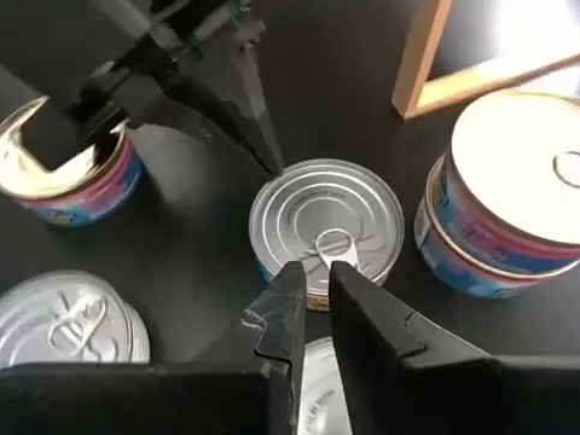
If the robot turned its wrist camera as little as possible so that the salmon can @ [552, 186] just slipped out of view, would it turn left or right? left
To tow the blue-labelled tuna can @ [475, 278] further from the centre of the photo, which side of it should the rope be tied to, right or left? right
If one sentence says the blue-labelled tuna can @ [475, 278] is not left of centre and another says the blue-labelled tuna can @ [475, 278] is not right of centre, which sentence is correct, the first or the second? the first
